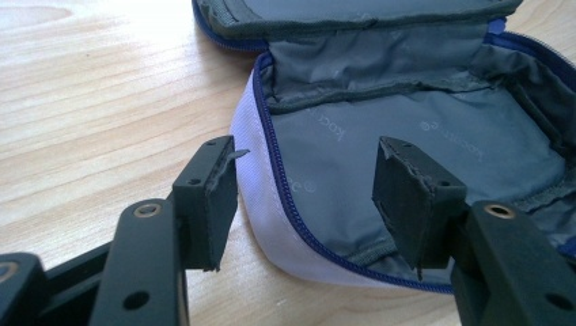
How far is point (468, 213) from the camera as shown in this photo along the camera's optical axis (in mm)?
74

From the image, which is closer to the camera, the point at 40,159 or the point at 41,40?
the point at 40,159

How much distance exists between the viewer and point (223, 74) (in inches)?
7.21

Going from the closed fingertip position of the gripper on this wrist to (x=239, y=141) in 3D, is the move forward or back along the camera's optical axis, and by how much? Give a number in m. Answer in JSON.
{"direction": "forward", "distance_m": 0.035}

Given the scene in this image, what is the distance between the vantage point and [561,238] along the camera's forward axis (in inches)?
6.56

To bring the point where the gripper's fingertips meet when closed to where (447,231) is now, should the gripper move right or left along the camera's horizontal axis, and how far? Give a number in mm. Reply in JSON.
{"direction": "right", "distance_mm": 38}

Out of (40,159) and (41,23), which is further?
(41,23)

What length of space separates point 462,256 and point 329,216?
75 millimetres

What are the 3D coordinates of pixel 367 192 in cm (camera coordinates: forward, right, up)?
(15.4, 4.2, -1.5)

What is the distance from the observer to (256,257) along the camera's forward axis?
0.139m

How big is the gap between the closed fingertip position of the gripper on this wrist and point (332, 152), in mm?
57

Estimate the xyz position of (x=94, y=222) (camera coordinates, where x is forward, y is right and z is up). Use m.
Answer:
(0.132, -0.088, -0.027)

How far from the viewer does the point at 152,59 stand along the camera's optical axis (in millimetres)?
178

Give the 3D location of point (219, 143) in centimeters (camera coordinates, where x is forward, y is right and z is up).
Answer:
(10.3, -2.4, 0.7)

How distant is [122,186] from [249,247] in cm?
6.8

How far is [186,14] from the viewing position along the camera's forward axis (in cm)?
20.0

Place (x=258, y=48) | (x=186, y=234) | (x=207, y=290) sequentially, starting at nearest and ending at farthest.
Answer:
1. (x=186, y=234)
2. (x=207, y=290)
3. (x=258, y=48)

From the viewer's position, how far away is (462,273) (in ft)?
0.236

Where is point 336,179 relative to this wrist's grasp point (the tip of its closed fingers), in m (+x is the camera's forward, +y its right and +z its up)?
(0.047, 0.020, -0.013)

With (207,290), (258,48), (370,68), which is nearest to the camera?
(207,290)

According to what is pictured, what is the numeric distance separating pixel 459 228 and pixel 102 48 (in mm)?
203

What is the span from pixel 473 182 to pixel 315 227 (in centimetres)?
10.3

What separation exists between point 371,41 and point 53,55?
0.185 m

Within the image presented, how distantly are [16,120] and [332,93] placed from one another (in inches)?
6.52

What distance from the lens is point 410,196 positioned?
0.281ft

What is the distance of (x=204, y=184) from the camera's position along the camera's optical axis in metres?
0.077

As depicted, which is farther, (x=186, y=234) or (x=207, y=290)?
(x=207, y=290)
